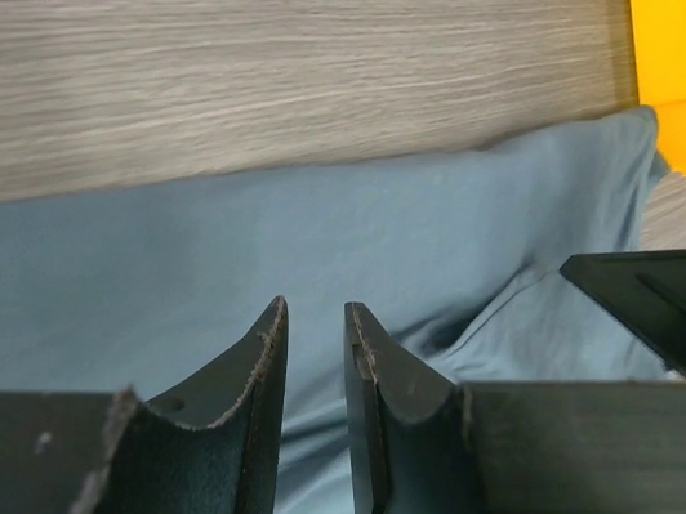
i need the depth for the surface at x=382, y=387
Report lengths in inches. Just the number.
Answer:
3
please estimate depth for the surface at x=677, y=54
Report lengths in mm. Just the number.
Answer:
334
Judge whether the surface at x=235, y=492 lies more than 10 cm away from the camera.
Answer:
nope
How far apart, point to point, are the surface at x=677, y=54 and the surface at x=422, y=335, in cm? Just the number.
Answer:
26
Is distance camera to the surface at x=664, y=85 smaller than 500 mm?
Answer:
yep
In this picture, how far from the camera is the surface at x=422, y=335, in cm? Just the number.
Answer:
27
